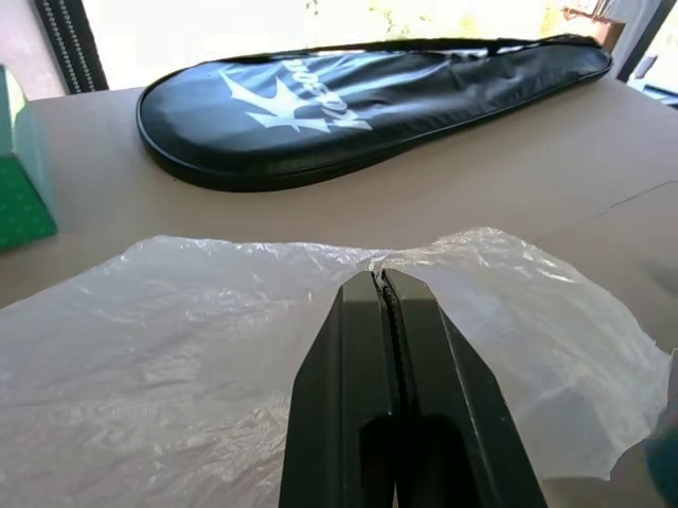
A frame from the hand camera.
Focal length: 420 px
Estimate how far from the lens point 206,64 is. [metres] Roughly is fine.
0.49 metres.
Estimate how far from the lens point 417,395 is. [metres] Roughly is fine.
0.06 metres.
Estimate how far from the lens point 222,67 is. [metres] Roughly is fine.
0.48 metres.
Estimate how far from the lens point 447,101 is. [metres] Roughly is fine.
0.47 metres.
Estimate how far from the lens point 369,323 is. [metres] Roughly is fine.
0.07 metres.
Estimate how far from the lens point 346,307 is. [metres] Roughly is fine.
0.07 metres.
